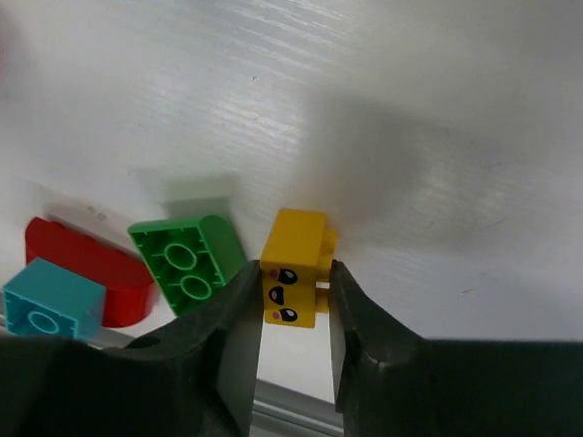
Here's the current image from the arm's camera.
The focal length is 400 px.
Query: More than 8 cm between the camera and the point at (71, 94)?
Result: yep
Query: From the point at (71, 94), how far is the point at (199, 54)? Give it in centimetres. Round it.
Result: Best guess: 6 cm.
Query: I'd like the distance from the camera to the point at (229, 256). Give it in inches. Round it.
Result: Around 6 in.
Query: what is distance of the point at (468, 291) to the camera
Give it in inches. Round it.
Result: It's 6 in away.
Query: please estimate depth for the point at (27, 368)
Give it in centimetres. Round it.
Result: Approximately 3 cm.
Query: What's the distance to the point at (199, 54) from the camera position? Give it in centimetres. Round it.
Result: Somewhere near 13 cm.
